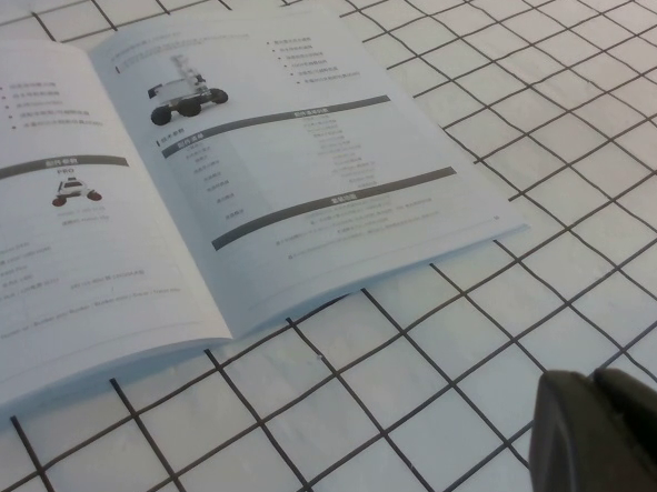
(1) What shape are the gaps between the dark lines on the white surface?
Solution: Roughly square
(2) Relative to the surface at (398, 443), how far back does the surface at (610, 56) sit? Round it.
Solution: 0.23m.
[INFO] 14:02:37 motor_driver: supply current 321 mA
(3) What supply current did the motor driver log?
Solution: The motor driver logged a supply current of 321 mA.
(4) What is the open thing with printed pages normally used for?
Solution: It is normally used for reading.
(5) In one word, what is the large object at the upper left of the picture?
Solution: Book
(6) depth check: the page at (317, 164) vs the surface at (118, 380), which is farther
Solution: The page at (317, 164).
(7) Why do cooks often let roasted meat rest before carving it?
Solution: Resting helps the meat hold on to its juices when it is cut.
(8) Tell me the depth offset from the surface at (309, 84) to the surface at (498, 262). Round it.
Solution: -0.10m.
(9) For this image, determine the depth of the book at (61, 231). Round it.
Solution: 0.37m.
